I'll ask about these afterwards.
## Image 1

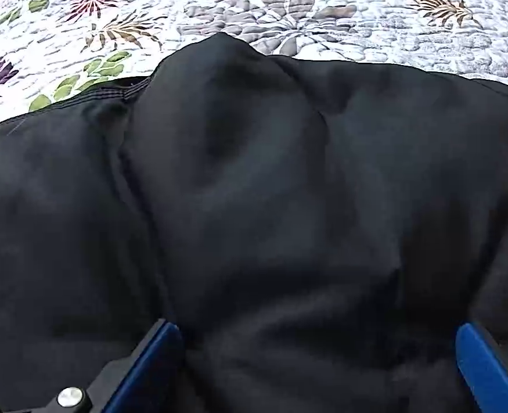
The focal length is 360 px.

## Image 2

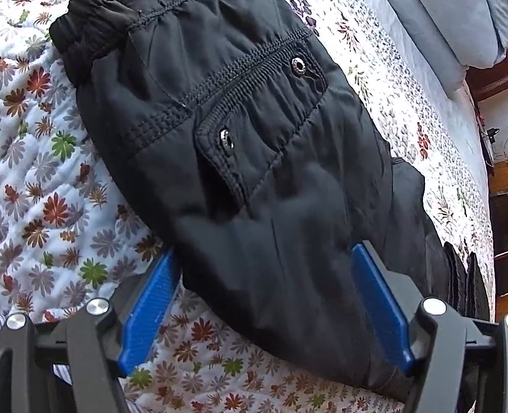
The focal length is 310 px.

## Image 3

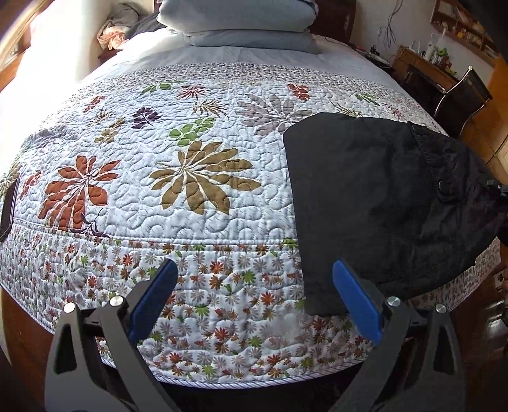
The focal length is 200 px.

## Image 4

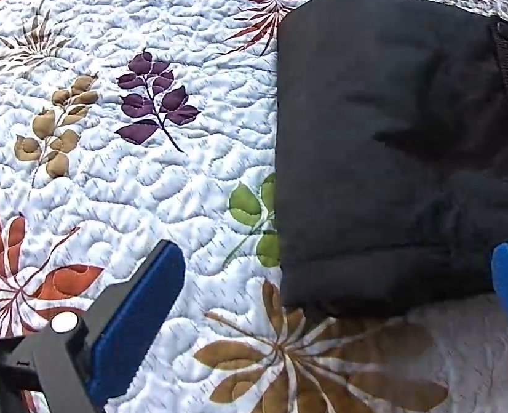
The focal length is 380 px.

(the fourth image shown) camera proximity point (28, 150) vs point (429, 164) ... point (429, 164)
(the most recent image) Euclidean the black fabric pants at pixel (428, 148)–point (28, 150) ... 10.5 inches
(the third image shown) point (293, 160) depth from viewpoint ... 9.8 inches
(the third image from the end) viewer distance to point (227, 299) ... 4.8 inches
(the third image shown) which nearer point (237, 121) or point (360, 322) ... point (360, 322)
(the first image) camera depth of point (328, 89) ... 6.0 inches
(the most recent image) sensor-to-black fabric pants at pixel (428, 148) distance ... 7.1 inches
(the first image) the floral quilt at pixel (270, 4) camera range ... 11.7 inches
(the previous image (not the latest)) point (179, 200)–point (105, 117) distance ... 13.5 inches
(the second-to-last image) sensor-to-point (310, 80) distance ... 18.9 inches
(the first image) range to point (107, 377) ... 3.1 inches
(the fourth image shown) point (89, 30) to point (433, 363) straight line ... 14.7 inches
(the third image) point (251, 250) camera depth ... 7.6 inches
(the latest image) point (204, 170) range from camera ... 9.8 inches
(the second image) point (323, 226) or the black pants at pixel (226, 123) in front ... the black pants at pixel (226, 123)
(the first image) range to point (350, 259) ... 3.9 inches
